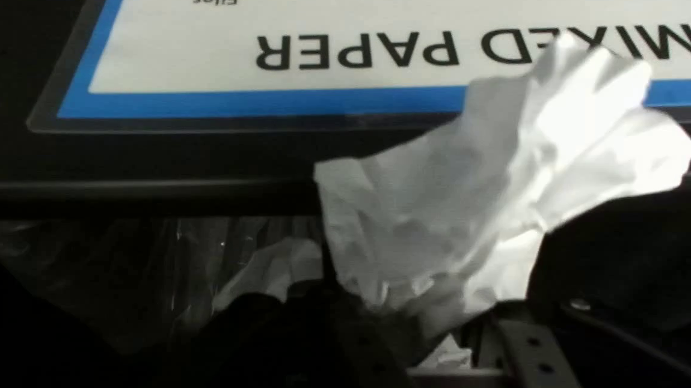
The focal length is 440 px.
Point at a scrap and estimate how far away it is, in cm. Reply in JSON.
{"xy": [492, 189], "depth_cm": 9.9}
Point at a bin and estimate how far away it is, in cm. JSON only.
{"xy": [132, 186], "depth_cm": 13.5}
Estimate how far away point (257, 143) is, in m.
0.140
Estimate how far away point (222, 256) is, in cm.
42.7
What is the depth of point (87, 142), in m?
0.143
